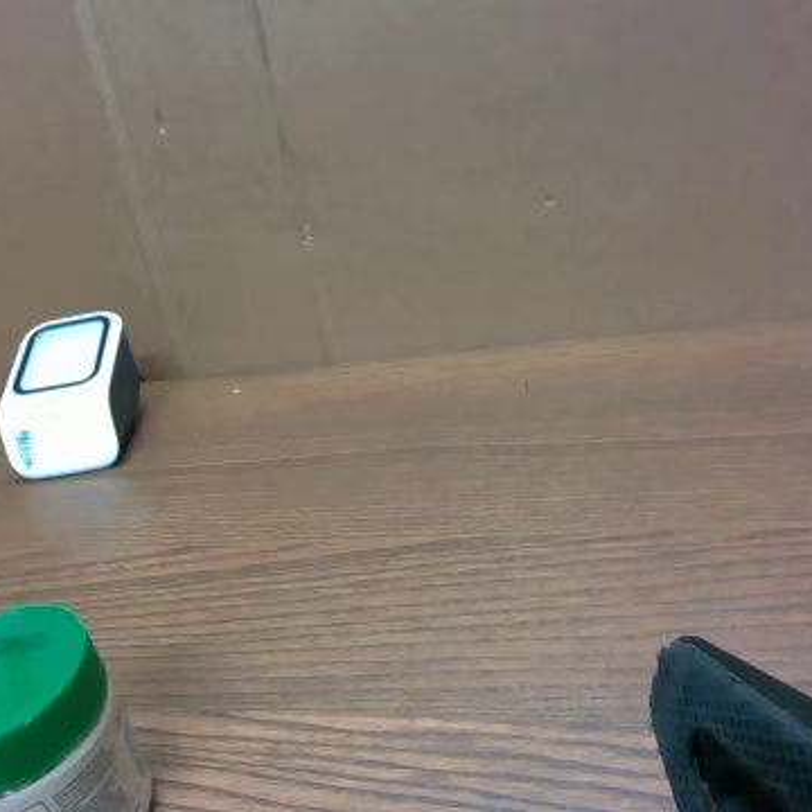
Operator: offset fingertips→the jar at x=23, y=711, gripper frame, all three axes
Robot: Approximately 9.3 cm left, 11.9 cm down and 10.1 cm forward.
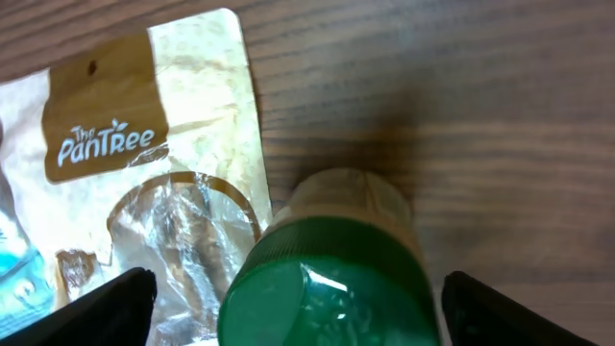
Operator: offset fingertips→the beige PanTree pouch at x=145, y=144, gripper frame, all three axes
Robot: Approximately 7.8 cm left, 2.0 cm up and 7.2 cm forward.
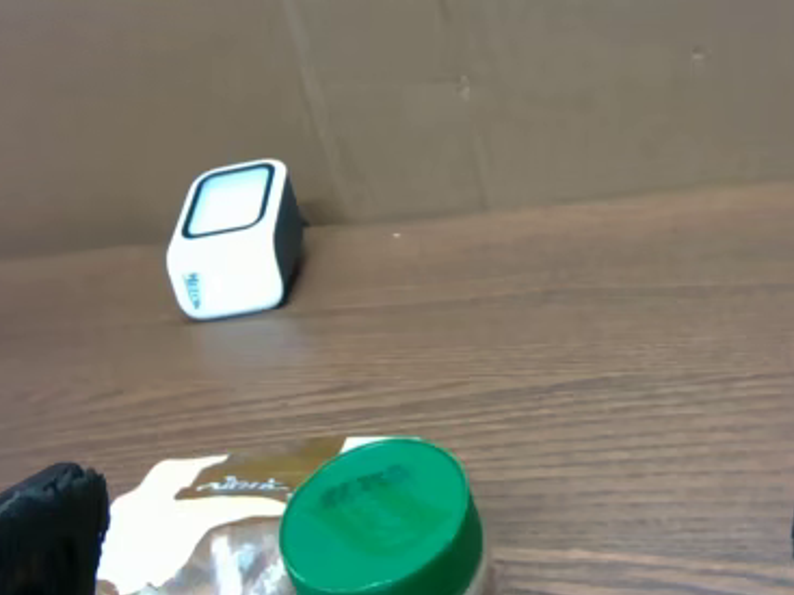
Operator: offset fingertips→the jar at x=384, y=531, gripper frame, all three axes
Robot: Approximately 2.6 cm left, 10.4 cm down and 9.3 cm forward.
